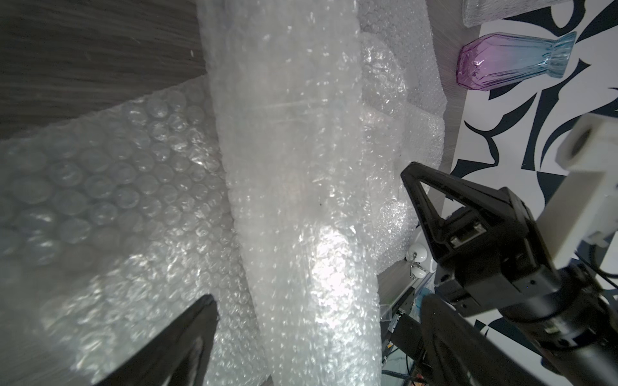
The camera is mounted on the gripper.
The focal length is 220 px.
To aim at the bubble wrap @ 119,243, where should the TCP go, across and up or down?
[a] left: 10.0 cm, then up: 1.4 cm
[b] right: 10.0 cm, then up: 1.4 cm
=> a
How far forward along the tool axis does the bubble wrap @ 119,243 sit relative to the gripper's fingertips?
[a] 3.7 cm
[b] 2.4 cm
=> b
